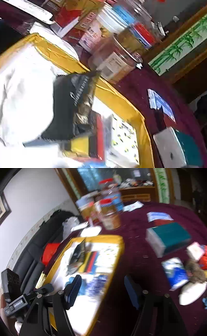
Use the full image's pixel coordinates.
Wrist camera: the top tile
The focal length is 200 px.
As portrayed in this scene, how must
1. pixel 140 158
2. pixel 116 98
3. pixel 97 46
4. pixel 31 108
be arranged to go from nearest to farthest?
pixel 31 108
pixel 140 158
pixel 116 98
pixel 97 46

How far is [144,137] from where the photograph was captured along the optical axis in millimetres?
292

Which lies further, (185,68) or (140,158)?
(185,68)

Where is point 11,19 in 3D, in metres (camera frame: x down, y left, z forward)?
(-0.126, 0.159, 0.319)

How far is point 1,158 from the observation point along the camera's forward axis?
0.487 ft

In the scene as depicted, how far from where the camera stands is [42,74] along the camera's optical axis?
217 millimetres

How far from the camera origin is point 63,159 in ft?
0.65

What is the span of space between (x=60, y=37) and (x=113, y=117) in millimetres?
214

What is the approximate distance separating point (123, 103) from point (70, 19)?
0.20 metres

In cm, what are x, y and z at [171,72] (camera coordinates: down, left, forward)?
(-10.6, -52.7, 148.3)

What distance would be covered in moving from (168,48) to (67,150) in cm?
141.8

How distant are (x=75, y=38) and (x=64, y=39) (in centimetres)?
2.8

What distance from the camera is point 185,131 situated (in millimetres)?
640

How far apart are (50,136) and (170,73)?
56.67 inches

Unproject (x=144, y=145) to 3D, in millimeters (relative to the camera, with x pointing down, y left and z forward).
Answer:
(89, -63, 279)

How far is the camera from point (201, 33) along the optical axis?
53.23 inches

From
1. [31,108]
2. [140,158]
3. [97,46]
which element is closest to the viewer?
[31,108]

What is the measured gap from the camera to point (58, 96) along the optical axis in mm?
214

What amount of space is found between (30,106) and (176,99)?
737mm

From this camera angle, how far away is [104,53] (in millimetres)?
393

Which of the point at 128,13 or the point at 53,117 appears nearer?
the point at 53,117

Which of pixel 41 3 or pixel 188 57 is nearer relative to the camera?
pixel 41 3

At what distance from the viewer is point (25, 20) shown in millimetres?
351
